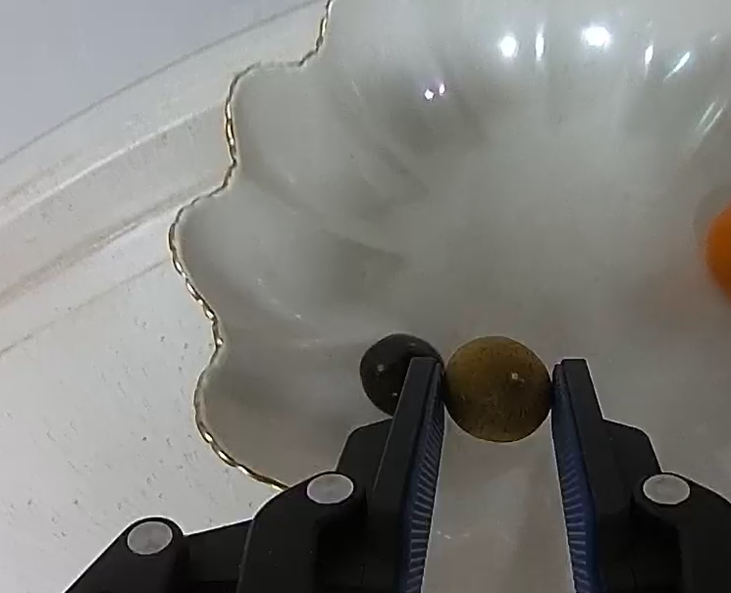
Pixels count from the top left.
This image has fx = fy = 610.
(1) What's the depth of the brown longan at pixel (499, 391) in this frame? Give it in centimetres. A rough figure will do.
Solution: Close to 11 centimetres.
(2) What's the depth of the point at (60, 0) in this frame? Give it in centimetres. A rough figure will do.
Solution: Close to 19 centimetres.
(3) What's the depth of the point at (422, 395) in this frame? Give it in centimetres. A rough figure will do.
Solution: Close to 11 centimetres.
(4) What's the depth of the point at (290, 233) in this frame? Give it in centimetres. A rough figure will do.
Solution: Close to 23 centimetres.
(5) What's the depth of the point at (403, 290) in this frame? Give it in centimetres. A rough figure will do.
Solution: Close to 24 centimetres.
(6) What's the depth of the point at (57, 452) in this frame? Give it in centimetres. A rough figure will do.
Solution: Close to 25 centimetres.
